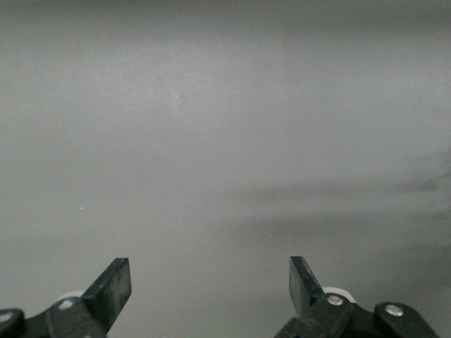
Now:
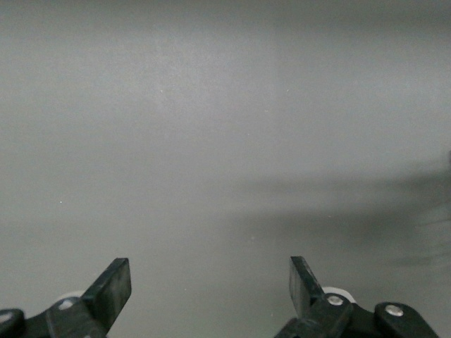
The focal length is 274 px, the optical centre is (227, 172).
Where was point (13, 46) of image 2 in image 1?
[34, 60]
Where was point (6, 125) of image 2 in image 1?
[28, 136]
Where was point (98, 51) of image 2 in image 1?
[115, 61]
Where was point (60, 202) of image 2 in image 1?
[81, 208]
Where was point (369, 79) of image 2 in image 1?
[376, 77]
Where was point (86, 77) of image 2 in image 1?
[104, 86]
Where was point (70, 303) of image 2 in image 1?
on the gripper
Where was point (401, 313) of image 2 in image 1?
on the gripper
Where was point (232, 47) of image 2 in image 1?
[244, 52]
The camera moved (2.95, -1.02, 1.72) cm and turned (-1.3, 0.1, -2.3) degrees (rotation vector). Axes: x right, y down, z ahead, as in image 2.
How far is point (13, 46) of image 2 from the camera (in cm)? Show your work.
In image 1: (34, 60)
Lens distortion: small
Corrected for the turn = (34, 60) rotated by (1.3, -0.1, 2.3) degrees = (36, 45)
Disparity in x = 36 - 13 = 23 px
Pixels from centre = 36 - 227 = -191 px
Depth = (focal length × move right - pixels from centre × move ahead) / disparity = (274 × 2.95 - (-191) × 1.72) / 23 = (808.3 - (-328.52)) / 23 = 1136.82 / 23 = 49.4 cm
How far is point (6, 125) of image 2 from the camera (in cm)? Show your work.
In image 1: (28, 136)
Lens distortion: small
Corrected for the turn = (28, 136) rotated by (1.3, -0.1, 2.3) degrees = (28, 122)
Disparity in x = 28 - 6 = 22 px
Pixels from centre = 28 - 227 = -199 px
Depth = (focal length × move right - pixels from centre × move ahead) / disparity = (274 × 2.95 - (-199) × 1.72) / 22 = (808.3 - (-342.28)) / 22 = 1150.58 / 22 = 52.3 cm
